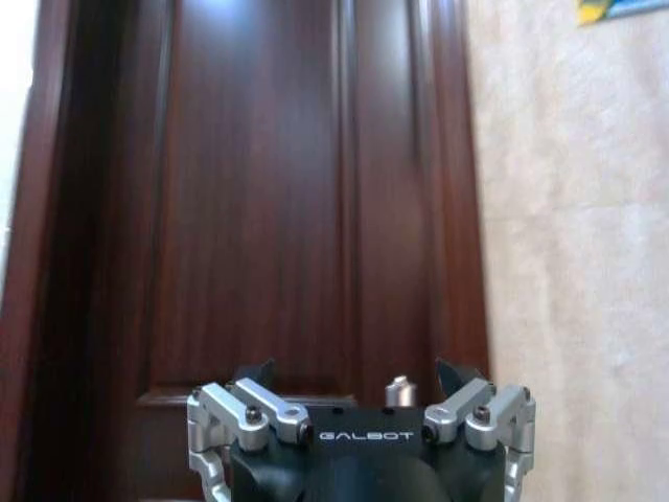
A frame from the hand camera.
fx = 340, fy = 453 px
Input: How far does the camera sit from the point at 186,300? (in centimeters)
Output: Somewhere near 58.3 centimeters.
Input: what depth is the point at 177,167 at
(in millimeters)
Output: 623 millimeters from the camera.
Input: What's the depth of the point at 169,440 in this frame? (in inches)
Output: Depth: 21.5 inches.
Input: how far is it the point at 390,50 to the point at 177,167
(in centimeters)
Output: Looks like 41.1 centimeters.
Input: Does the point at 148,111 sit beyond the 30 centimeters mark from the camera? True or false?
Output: True.
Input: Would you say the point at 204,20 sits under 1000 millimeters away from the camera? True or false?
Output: True.
